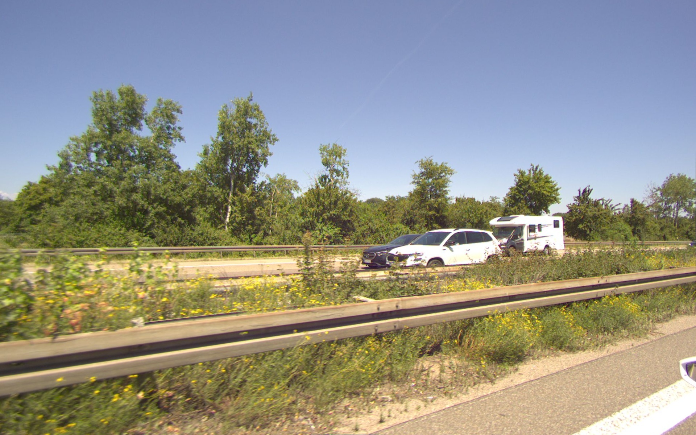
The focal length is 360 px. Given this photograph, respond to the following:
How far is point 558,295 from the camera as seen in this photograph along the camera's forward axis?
4.90m

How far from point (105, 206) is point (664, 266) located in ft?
84.9

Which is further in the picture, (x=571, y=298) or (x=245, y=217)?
(x=245, y=217)

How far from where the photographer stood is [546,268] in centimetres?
535

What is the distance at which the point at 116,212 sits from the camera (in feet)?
70.4

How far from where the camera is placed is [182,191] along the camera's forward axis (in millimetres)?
22974

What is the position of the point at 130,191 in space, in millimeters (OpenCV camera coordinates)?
(-13445, -1665, 21775)

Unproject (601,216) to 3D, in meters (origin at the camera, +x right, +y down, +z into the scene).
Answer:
(34.66, -0.46, 49.30)

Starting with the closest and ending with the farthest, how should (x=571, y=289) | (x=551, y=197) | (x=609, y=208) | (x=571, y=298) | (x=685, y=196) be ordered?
(x=571, y=298)
(x=571, y=289)
(x=551, y=197)
(x=609, y=208)
(x=685, y=196)

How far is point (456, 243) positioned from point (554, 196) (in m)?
34.4

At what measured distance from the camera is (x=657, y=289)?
645 cm

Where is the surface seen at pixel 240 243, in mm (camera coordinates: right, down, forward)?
(-6656, 1347, 21634)

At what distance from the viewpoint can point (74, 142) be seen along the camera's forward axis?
21.8m

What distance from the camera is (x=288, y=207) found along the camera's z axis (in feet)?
91.1

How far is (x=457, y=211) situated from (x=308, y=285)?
108 ft

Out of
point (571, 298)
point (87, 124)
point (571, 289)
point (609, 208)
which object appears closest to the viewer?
point (571, 298)

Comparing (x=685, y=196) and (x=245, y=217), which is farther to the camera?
(x=685, y=196)

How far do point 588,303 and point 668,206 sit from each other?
84.5 metres

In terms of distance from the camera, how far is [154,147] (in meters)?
23.9

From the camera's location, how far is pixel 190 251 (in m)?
22.3

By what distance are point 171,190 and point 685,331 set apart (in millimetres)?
24373

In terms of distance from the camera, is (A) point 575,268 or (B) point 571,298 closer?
(B) point 571,298

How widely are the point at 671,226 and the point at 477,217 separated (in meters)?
52.1
